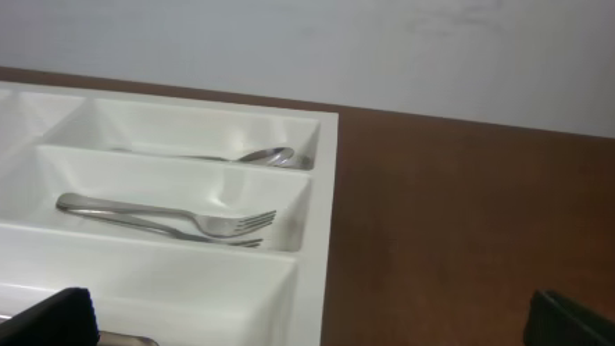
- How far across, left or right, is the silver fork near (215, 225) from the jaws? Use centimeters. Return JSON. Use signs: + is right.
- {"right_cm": -7.6}
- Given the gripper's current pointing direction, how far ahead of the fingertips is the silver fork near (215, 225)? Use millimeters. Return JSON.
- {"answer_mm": 240}
